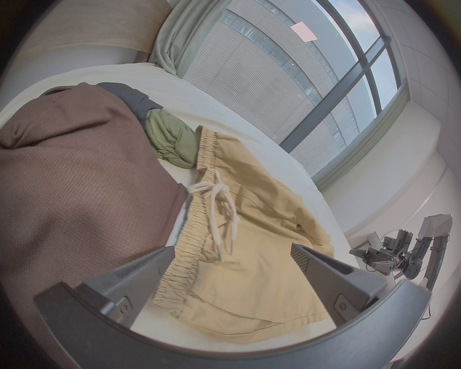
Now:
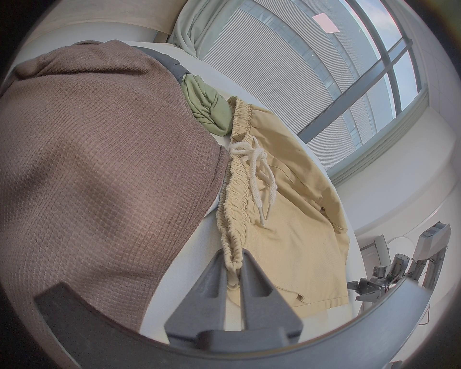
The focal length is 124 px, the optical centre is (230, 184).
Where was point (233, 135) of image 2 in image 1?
[198, 168]
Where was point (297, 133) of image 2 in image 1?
[281, 142]
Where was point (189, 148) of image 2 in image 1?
[143, 200]
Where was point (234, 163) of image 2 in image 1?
[192, 204]
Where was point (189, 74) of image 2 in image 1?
[153, 110]
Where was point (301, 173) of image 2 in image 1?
[269, 198]
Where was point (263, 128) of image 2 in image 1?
[227, 158]
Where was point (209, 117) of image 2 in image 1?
[175, 152]
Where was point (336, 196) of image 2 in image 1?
[309, 214]
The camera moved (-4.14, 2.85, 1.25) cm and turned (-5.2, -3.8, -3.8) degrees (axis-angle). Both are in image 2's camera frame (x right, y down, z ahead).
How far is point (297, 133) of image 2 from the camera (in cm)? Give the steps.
In image 1: (281, 142)
Lens distortion: too large to triangulate
Depth by eye ≈ 128.8 cm
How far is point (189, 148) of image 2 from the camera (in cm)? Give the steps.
In image 1: (143, 200)
Lens distortion: too large to triangulate
Depth by eye ≈ 9.3 cm
